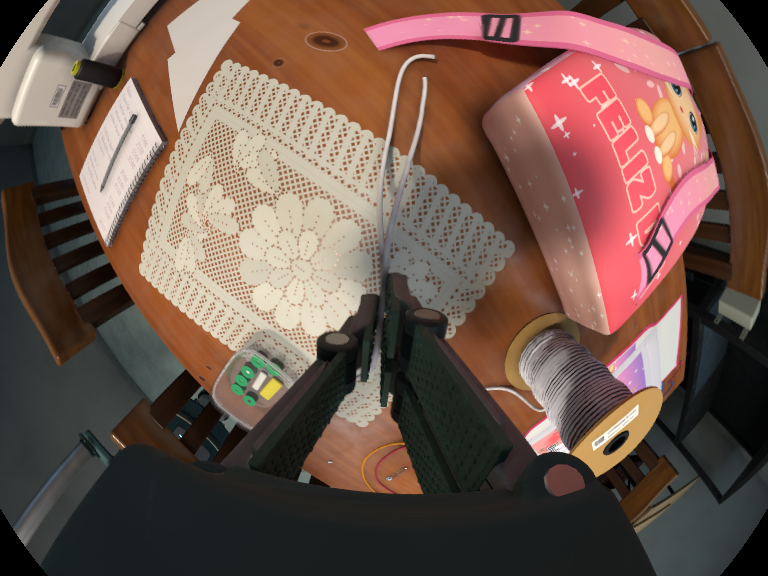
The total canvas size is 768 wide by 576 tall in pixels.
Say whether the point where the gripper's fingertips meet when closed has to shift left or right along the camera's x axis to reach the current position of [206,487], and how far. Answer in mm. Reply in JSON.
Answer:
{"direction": "left", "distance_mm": 28}

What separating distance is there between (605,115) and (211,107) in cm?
39.4

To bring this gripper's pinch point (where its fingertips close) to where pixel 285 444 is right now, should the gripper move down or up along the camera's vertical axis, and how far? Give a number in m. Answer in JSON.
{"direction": "down", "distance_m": 0.023}

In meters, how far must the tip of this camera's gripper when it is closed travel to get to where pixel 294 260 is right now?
0.151

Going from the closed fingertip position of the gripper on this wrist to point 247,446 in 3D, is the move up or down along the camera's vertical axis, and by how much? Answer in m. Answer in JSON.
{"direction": "down", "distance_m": 0.024}

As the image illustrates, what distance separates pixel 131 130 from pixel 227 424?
1.831 metres

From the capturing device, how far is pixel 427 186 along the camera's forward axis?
0.824 ft

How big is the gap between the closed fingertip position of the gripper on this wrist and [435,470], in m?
0.107

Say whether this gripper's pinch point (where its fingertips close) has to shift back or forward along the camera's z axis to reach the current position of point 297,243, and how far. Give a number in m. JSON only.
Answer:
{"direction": "forward", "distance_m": 0.099}

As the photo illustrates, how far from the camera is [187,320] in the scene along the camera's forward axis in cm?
30.9

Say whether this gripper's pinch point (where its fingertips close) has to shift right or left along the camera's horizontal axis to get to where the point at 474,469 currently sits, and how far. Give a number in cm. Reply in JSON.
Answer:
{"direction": "right", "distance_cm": 2.7}

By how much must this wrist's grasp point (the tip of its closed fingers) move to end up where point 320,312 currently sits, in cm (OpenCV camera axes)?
(-7.0, 0.4, 12.2)

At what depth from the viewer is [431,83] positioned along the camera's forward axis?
216 millimetres

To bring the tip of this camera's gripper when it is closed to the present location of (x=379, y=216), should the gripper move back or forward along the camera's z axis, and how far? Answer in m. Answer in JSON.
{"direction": "forward", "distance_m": 0.035}

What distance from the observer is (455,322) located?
296 millimetres

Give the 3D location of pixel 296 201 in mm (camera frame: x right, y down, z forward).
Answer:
(-91, -90, 259)

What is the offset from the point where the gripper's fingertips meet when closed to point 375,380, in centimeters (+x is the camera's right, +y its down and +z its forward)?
(-0.8, 9.3, 14.9)

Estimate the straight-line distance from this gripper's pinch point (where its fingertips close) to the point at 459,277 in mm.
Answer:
139

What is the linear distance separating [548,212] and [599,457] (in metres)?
0.231

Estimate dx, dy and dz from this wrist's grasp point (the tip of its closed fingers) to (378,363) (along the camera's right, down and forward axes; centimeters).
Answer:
(-0.4, 6.8, 14.1)
